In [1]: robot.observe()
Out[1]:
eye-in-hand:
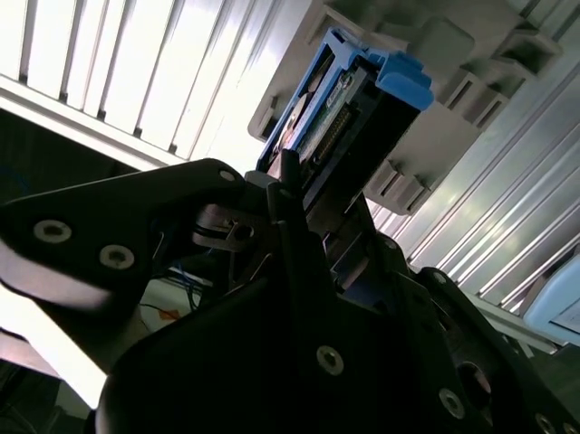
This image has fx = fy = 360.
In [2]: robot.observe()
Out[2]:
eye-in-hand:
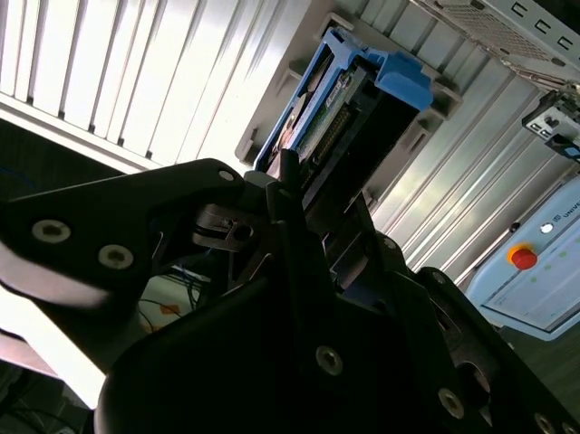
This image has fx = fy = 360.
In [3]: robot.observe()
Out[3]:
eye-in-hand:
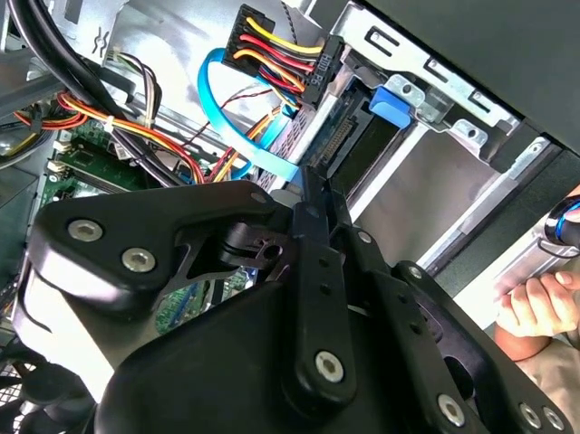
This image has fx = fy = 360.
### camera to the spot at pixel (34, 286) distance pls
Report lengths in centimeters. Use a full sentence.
From the viewpoint of this photo, the spot at pixel (34, 286) is 7 centimeters away.

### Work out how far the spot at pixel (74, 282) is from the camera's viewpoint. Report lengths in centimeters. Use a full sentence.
The z-distance from the camera to the spot at pixel (74, 282) is 7 centimeters.

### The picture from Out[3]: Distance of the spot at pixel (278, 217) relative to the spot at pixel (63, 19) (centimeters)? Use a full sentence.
Measured point to point, the spot at pixel (63, 19) and the spot at pixel (278, 217) are 20 centimeters apart.

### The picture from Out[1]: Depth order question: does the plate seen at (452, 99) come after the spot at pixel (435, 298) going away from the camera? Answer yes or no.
yes

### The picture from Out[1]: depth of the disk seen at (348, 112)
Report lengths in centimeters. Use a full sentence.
The depth at the disk seen at (348, 112) is 13 centimeters.

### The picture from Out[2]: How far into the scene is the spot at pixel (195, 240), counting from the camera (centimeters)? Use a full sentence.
The spot at pixel (195, 240) is at a depth of 11 centimeters.

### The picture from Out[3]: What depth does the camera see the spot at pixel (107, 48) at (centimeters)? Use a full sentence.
Along the camera's viewing axis, the spot at pixel (107, 48) is 22 centimeters out.

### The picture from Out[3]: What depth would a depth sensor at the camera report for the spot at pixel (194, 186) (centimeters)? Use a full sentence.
The spot at pixel (194, 186) appears at a camera distance of 10 centimeters.

